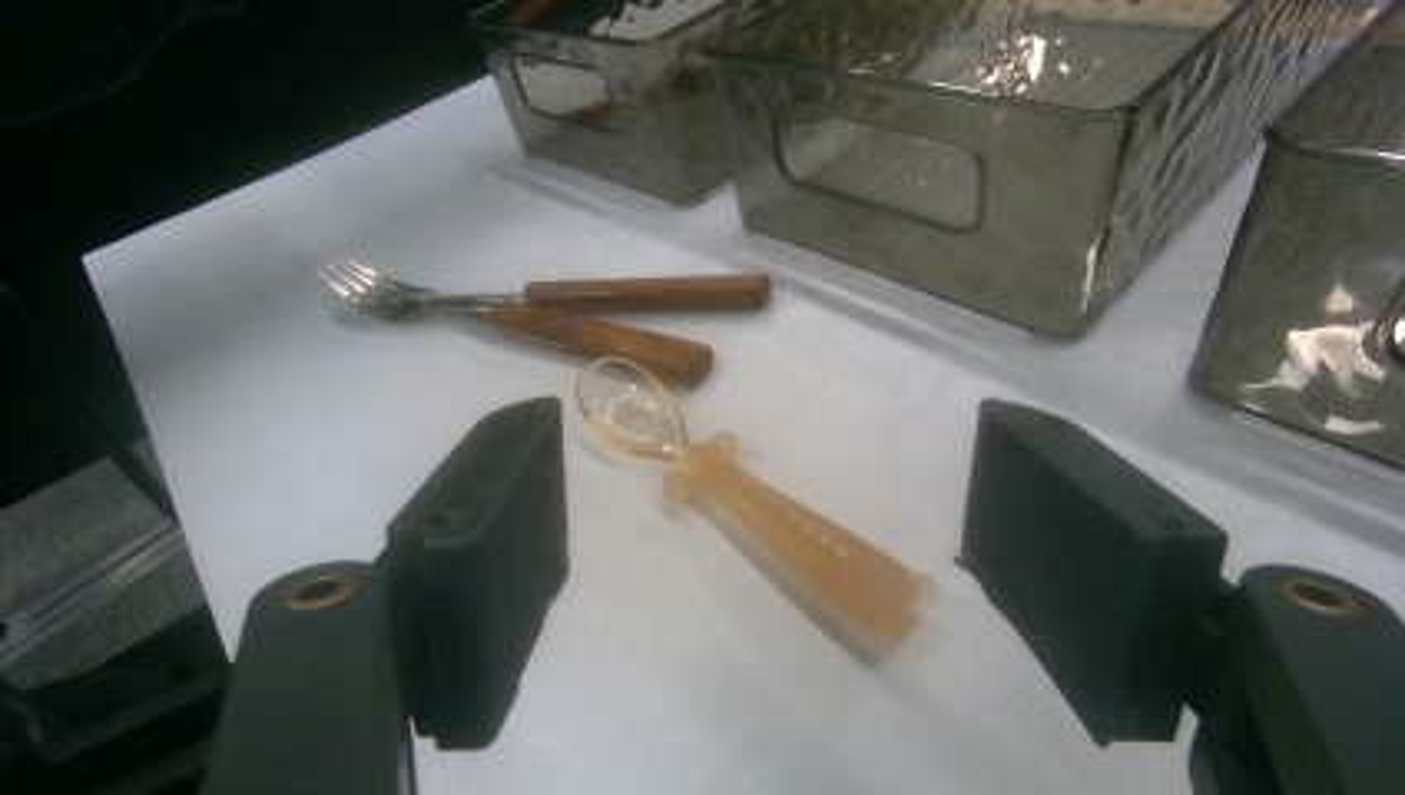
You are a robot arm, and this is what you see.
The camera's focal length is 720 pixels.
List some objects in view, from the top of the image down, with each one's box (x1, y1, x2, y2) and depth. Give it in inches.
clear gray plastic bin: [712, 0, 1378, 338], 7.8 in
clear gray plastic bin: [471, 0, 769, 202], 12.6 in
clear gray plastic bin: [1190, 7, 1405, 470], 6.7 in
wooden handle fork: [524, 275, 772, 311], 10.8 in
translucent orange spoon: [577, 358, 931, 659], 6.7 in

